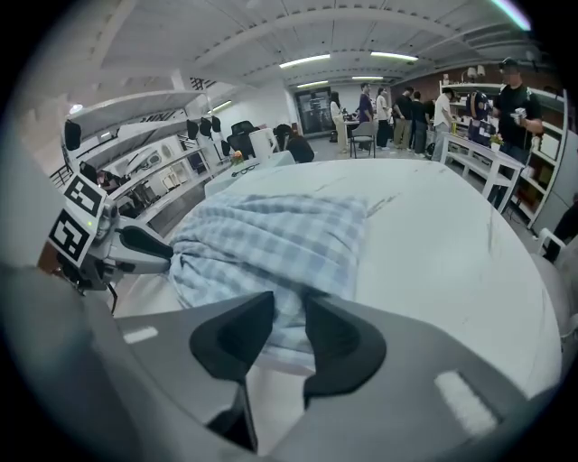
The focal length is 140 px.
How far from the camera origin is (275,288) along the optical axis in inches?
4.27

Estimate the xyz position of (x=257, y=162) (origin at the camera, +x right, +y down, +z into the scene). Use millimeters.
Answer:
(-289, -540, 1071)

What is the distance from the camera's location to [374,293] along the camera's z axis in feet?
0.332

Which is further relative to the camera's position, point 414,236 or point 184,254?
point 184,254

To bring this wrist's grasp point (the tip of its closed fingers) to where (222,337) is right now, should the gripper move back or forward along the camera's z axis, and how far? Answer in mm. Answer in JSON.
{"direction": "back", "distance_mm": 51}

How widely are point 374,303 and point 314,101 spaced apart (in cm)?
659.3

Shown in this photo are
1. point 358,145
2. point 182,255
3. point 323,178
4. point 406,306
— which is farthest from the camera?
point 358,145

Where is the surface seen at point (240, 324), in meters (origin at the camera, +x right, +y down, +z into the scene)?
(-0.029, 0.056, 0.065)

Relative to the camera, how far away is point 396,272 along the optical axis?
106mm

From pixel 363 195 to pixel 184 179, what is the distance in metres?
5.038

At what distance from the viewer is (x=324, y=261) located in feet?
0.353

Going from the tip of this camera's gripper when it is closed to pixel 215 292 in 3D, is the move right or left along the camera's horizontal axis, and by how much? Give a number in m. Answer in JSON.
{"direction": "left", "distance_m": 0.070}

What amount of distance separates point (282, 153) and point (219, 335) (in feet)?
4.359

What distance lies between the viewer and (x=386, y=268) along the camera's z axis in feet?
0.366

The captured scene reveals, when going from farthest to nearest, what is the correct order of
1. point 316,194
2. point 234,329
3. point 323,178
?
1. point 323,178
2. point 316,194
3. point 234,329

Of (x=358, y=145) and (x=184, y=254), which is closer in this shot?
(x=184, y=254)

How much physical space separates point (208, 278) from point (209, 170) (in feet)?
8.216

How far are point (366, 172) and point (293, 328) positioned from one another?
0.335 meters

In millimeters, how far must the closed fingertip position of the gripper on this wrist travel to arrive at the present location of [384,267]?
97

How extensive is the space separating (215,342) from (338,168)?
1.301 ft

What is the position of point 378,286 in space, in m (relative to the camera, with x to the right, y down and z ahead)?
(0.078, 0.054, 0.104)

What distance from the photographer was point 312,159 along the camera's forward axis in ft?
9.429

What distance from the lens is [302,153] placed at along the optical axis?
2731 millimetres

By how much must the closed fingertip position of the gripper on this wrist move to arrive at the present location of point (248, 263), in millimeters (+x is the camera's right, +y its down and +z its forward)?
(-33, -18, 14)

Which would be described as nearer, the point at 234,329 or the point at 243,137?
the point at 234,329

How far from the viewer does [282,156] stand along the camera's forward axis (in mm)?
1067

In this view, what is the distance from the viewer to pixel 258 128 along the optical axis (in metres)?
1.712
